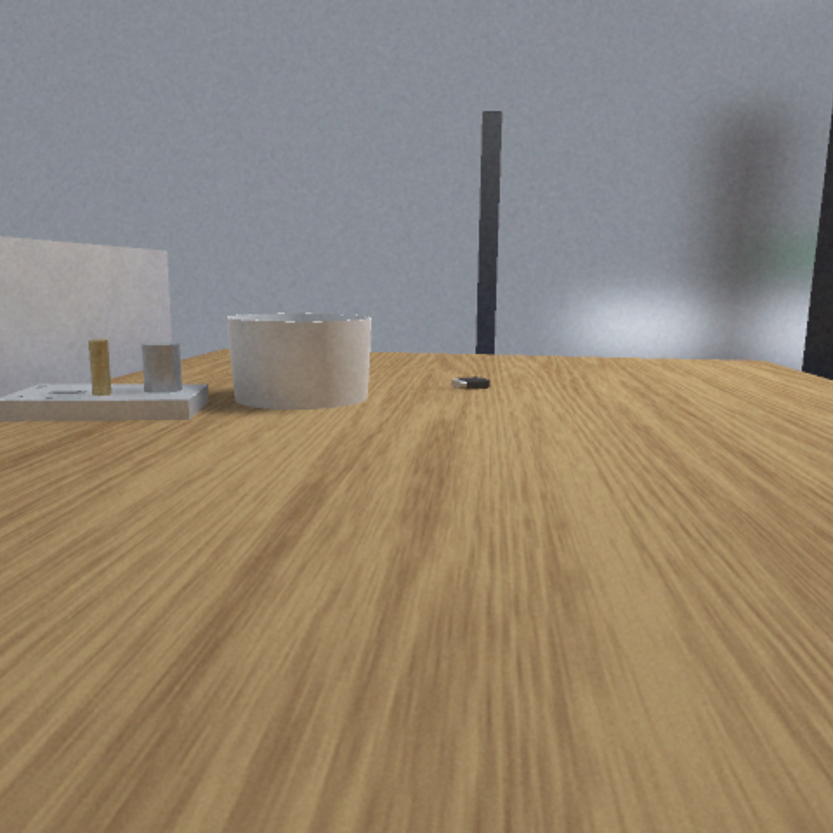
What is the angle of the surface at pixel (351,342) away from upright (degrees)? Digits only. 2
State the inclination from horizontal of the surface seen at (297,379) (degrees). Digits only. 86
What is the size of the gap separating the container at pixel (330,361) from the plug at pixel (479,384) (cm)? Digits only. 10.6
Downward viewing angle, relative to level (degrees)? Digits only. 11
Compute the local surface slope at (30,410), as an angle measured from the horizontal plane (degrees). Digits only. 88
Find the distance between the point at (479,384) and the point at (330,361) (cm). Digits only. 19.6
